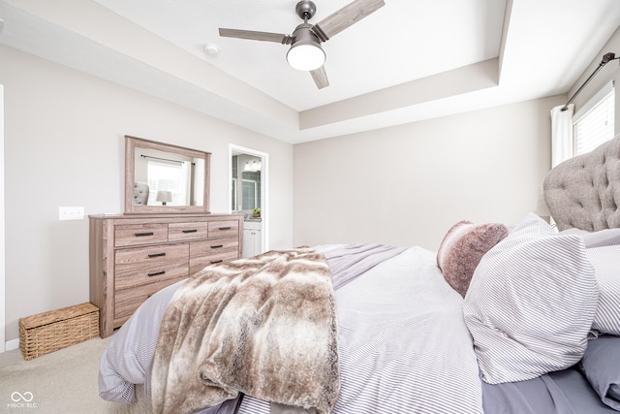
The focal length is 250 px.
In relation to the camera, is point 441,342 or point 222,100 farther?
point 222,100

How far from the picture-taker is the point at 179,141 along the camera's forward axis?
10.2ft

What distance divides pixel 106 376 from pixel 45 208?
6.13 ft

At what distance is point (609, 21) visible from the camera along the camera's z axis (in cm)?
170

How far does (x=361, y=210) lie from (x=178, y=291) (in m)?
3.34

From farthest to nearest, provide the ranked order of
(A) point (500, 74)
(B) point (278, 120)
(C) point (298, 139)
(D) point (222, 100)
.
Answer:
(C) point (298, 139) > (B) point (278, 120) > (D) point (222, 100) > (A) point (500, 74)

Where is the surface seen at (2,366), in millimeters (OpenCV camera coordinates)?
(-2161, 1116, 1764)

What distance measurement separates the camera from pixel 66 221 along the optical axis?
2.27 metres

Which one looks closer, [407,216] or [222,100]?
[222,100]

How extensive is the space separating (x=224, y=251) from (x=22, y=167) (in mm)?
1893

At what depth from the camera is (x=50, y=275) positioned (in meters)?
2.19

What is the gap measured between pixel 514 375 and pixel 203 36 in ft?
9.91

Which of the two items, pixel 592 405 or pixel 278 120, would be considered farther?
pixel 278 120

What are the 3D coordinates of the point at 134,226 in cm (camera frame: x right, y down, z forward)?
(-162, 18, 232)

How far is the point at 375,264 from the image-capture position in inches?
65.5

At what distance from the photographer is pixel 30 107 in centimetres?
208

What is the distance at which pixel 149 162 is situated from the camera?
111 inches

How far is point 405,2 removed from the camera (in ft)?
6.40

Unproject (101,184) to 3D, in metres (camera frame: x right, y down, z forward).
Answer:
(-2.06, -0.22, 2.48)

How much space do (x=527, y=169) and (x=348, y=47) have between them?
251 centimetres

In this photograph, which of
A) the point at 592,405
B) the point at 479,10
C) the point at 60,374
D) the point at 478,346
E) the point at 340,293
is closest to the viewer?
the point at 592,405

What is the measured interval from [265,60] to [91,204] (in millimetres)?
2258

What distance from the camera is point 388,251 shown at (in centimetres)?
210
